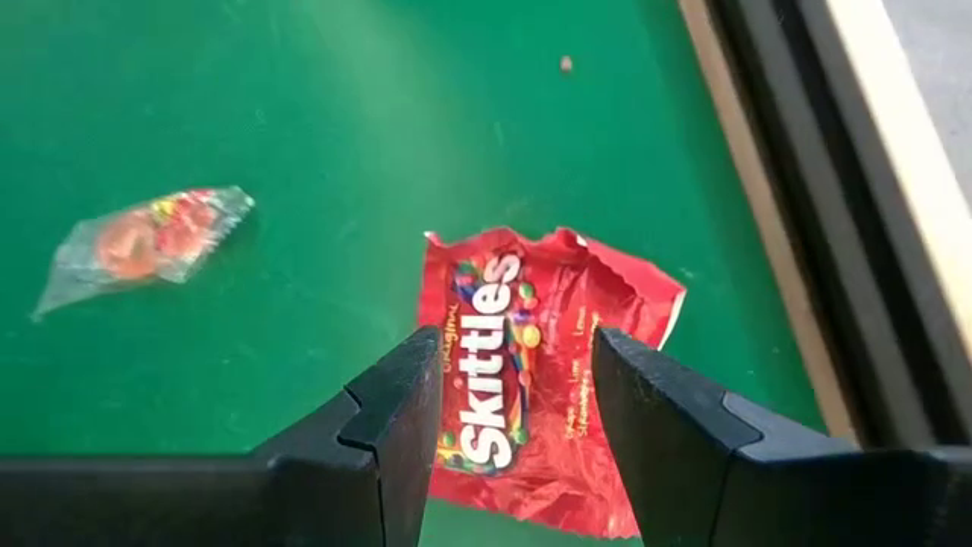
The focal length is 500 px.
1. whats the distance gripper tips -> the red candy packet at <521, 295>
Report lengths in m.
Around 0.026m
